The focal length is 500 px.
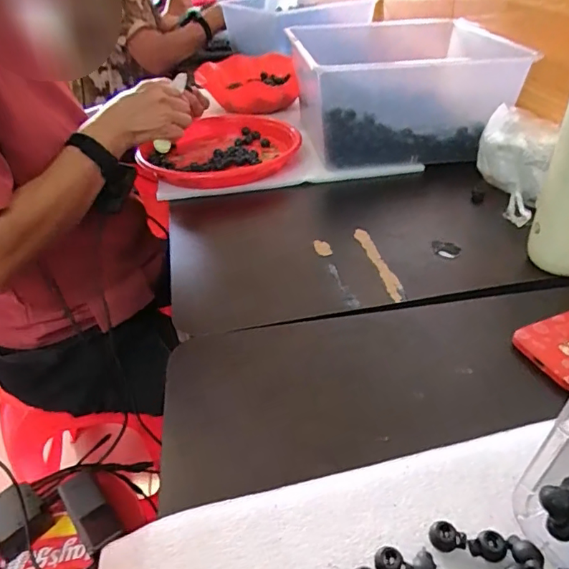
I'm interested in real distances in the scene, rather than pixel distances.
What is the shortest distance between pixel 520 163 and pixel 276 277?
1.057ft

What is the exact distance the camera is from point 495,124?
605mm

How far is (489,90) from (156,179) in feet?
1.476

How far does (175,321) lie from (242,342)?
2.85 inches

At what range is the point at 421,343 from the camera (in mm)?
421

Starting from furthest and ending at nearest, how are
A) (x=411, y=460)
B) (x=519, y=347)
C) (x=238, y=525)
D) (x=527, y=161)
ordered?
(x=527, y=161) → (x=519, y=347) → (x=411, y=460) → (x=238, y=525)

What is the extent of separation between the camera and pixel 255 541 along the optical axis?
289mm

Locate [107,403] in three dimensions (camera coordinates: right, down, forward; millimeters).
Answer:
(-255, 171, 711)

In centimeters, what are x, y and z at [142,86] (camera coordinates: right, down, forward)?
(-17.5, -24.4, 61.1)

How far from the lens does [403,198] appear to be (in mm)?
660

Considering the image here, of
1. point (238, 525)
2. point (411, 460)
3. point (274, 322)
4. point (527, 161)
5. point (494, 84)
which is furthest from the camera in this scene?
point (494, 84)

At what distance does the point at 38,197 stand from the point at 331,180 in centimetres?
37.3

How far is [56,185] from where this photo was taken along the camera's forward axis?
1.928 ft

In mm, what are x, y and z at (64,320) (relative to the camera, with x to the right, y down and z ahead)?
(-296, 49, 668)

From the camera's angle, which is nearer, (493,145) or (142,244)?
(493,145)

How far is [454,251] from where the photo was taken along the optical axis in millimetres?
535

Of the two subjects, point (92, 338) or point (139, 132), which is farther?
point (92, 338)

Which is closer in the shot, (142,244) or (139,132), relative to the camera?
(139,132)

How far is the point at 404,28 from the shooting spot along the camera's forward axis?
0.844m

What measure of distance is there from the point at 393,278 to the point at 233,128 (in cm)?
45.5

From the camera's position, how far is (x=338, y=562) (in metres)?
0.278

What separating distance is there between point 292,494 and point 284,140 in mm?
582

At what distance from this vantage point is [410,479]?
0.316 meters
